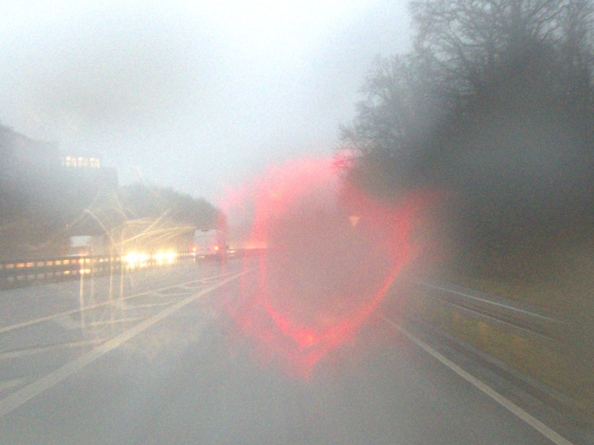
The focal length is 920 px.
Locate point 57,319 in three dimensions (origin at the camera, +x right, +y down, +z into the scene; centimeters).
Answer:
(-502, 195, 1924)

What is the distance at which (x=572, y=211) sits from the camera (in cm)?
3109

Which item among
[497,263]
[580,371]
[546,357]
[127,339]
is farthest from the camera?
[497,263]

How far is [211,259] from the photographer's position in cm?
7239

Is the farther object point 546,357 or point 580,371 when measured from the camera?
point 546,357

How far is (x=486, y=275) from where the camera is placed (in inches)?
1317

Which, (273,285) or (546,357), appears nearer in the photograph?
(546,357)

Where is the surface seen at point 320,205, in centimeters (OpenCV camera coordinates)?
(124, -85, 4826)

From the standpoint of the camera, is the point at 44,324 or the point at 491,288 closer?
the point at 44,324

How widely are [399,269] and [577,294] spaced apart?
2436 cm

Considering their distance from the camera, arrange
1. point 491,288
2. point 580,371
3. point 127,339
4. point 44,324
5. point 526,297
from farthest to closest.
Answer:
point 491,288
point 526,297
point 44,324
point 127,339
point 580,371

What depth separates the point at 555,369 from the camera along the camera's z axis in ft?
32.4

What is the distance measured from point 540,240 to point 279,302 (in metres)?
10.3

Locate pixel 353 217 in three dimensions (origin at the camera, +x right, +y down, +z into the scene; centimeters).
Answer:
(299, -26, 4822)

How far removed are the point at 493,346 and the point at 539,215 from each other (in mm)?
20214

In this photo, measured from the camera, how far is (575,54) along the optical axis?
42.9m

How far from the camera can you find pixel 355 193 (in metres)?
48.3

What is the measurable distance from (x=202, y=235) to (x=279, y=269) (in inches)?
1821

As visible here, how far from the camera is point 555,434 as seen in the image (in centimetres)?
764

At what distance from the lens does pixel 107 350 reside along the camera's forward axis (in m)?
13.7

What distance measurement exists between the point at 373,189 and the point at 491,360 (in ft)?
118

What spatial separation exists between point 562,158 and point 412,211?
1333 centimetres

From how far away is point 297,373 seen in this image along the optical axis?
36.1ft
